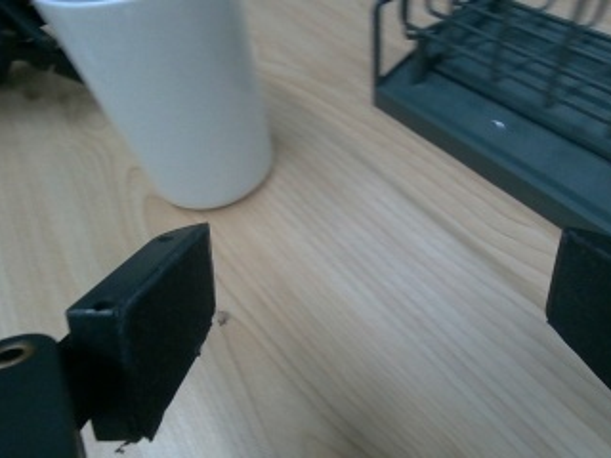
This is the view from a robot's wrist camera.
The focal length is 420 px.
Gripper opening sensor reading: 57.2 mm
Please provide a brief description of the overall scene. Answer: A white cup stands on a light wood-grain surface at the upper left, and a dark rack with wire bars and a flat base is at the upper right. Black gripper fingers are visible at the lower left and at the right edge.
Please estimate how far the white cup near (170,94) lies from the point at (359,94). Answer: ~13.7cm
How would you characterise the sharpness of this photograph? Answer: Soft and somewhat blurry
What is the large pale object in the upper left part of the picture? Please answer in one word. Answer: Cup
How far away does the white cup near (170,94) sit from the point where this was shot? Answer: ~16.0cm
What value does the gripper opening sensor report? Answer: 57.2 mm
